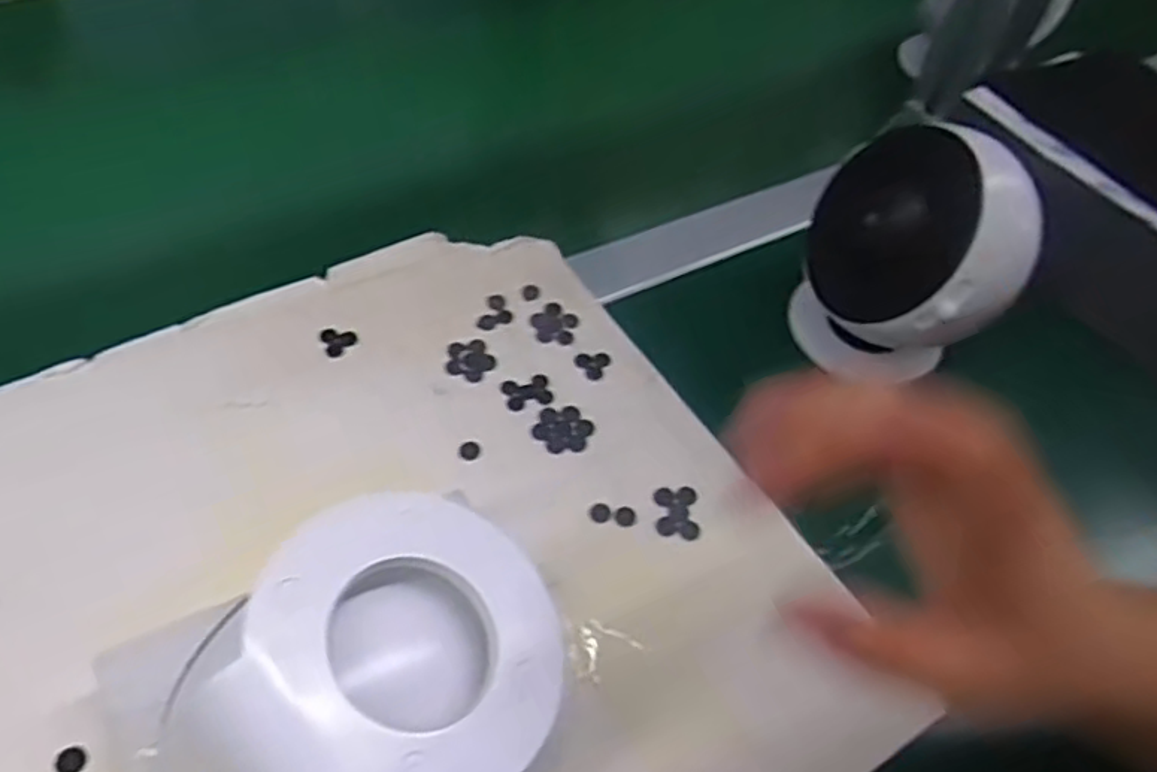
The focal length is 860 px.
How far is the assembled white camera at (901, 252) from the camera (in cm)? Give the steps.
Endpoints: (916, 124), (916, 379)
Actual size ≈ 12.8 cm
Size in the image = 379 − 124 = 255 px
Distance = focal length × actual size / size in the image = 860 × 12.8 / 255 = 43.2 cm
